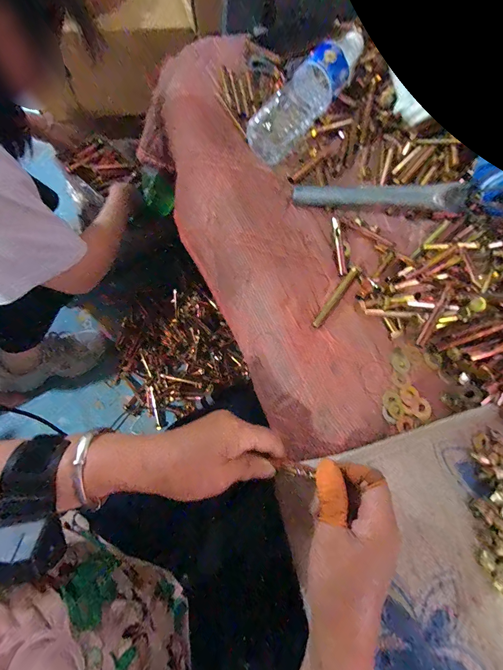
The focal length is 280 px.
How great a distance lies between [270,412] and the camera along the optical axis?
330 millimetres

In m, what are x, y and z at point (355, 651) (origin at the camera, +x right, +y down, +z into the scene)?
(0.069, 0.209, 0.186)

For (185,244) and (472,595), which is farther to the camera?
(185,244)

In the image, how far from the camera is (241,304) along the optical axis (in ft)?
1.212

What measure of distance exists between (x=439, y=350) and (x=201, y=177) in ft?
1.319

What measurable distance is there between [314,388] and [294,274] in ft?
0.468

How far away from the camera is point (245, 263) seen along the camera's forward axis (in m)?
0.365

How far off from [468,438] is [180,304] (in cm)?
66.8

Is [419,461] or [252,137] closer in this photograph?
[419,461]

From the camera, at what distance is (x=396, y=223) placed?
0.416 metres

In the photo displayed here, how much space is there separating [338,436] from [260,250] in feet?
0.791

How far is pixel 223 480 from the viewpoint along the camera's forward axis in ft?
0.750

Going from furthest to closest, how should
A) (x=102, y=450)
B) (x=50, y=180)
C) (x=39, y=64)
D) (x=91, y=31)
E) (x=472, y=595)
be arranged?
1. (x=50, y=180)
2. (x=91, y=31)
3. (x=39, y=64)
4. (x=472, y=595)
5. (x=102, y=450)

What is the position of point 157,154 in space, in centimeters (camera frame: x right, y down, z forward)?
(-18.4, -35.3, 55.0)

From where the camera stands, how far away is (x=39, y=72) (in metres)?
0.371

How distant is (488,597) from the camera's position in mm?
261

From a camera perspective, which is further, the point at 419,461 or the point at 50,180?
the point at 50,180

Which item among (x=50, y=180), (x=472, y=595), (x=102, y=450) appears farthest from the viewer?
(x=50, y=180)

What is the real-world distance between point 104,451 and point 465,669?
356mm

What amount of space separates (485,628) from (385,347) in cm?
26.8

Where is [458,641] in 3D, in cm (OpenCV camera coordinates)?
(18.1, 26.8, 24.6)

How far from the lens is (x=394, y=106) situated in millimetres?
414

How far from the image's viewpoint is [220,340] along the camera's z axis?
785mm
